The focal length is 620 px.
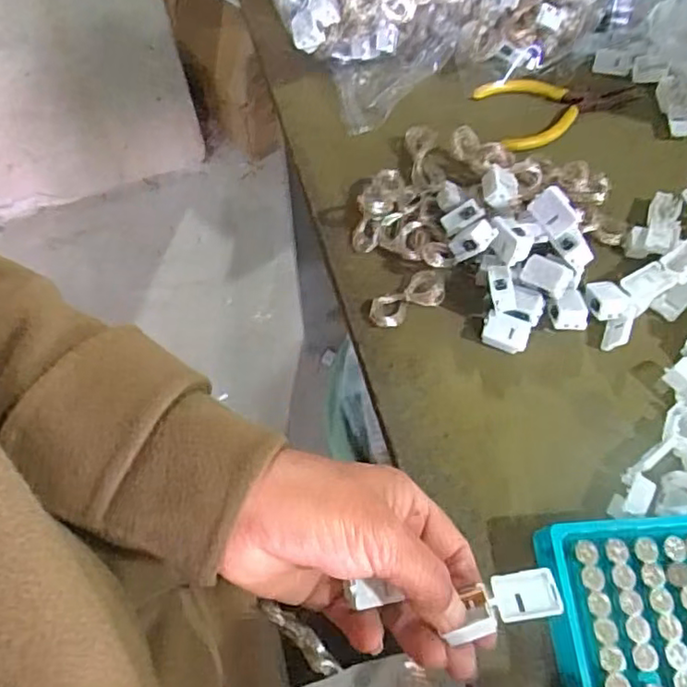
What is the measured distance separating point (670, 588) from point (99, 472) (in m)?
0.27

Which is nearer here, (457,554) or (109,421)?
(109,421)

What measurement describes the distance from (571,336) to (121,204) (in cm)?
112.7

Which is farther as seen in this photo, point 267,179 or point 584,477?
point 267,179

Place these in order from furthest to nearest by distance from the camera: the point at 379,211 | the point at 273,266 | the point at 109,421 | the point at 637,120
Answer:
the point at 273,266 → the point at 637,120 → the point at 379,211 → the point at 109,421

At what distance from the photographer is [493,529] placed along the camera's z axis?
33.6cm

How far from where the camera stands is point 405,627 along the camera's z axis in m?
0.28

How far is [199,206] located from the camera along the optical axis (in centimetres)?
128.5

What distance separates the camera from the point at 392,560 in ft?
0.82

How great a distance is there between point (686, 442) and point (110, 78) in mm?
1063

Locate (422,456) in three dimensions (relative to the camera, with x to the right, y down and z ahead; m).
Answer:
(0.045, 0.064, 0.350)

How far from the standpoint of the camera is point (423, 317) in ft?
1.28

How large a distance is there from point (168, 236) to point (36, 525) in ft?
3.79

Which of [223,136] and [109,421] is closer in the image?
[109,421]

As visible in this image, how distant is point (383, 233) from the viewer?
1.328 feet

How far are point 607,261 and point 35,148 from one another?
42.74 inches

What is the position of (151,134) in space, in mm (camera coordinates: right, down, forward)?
(-369, -403, 1188)

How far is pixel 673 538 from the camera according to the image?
30.2cm

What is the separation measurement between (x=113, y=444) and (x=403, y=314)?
0.20 metres

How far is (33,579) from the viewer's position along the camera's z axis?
7.03 inches

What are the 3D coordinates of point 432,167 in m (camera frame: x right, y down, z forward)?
(0.062, -0.123, 0.431)

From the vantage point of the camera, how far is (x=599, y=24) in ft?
1.52

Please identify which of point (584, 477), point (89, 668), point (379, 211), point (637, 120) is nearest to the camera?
point (89, 668)
